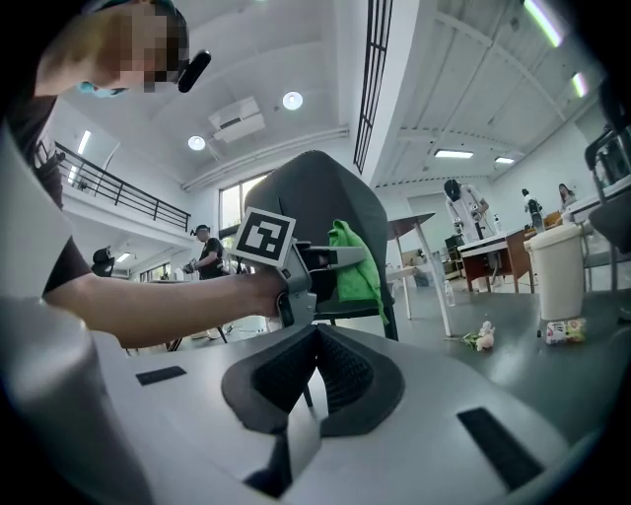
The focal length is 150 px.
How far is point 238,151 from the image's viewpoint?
4.151 m

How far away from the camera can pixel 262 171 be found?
4541mm

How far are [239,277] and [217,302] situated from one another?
1.73 inches

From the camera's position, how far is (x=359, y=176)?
395.2cm

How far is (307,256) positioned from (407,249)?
4.068 metres

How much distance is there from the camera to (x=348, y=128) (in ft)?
12.505

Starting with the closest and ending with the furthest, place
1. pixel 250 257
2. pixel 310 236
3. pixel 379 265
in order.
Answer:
pixel 250 257 → pixel 379 265 → pixel 310 236

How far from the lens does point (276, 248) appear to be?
164 mm

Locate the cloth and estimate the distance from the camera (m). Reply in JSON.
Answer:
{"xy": [361, 283], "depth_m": 0.224}

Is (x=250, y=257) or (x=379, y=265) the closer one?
(x=250, y=257)

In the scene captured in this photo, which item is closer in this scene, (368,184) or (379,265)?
(379,265)

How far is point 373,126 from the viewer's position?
219.8cm

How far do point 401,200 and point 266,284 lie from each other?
4587mm

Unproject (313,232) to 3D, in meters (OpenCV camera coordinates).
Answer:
(-0.010, -0.045, 0.346)

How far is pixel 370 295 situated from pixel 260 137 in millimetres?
5732

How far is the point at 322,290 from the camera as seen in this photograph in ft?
0.755

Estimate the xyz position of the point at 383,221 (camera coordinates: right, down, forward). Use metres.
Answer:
(0.156, -0.072, 0.333)

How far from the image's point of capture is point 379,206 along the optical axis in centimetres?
34.1

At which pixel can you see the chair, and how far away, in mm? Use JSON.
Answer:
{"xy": [325, 188], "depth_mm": 327}
